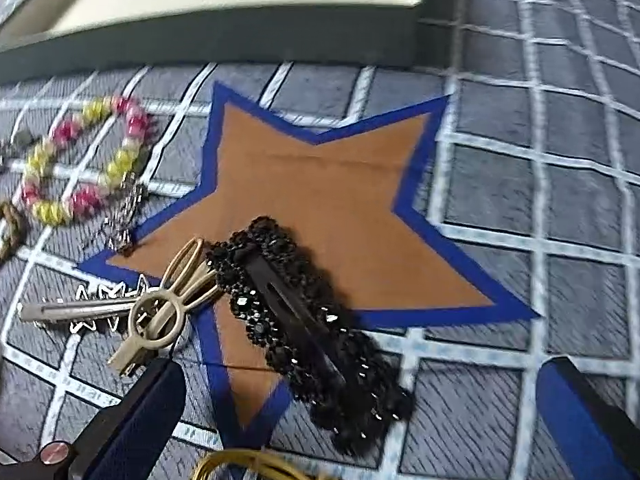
The span of the black beaded barrette at (334, 370) from edge to edge is 3.0 centimetres.
The distance between the lens and the black beaded barrette at (334, 370) is 12.1 centimetres.
